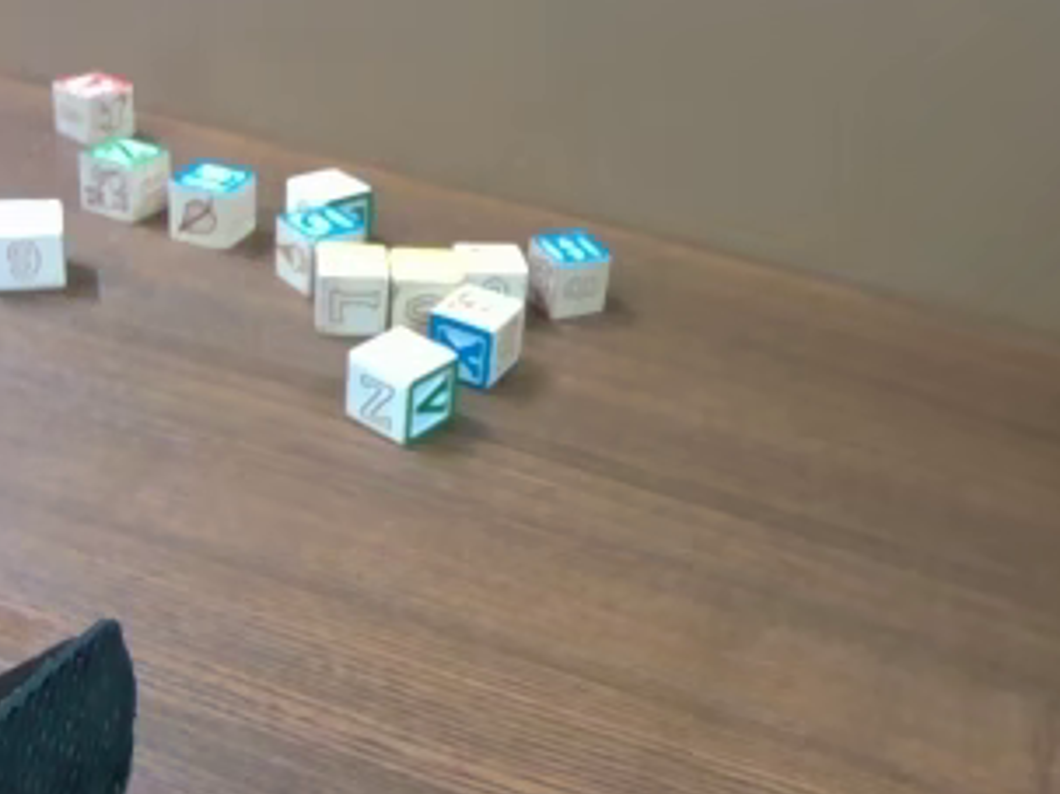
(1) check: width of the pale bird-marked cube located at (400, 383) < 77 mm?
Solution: Yep.
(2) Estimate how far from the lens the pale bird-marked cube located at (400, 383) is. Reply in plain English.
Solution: In this image, the depth of the pale bird-marked cube located at (400, 383) is roughly 41.9 cm.
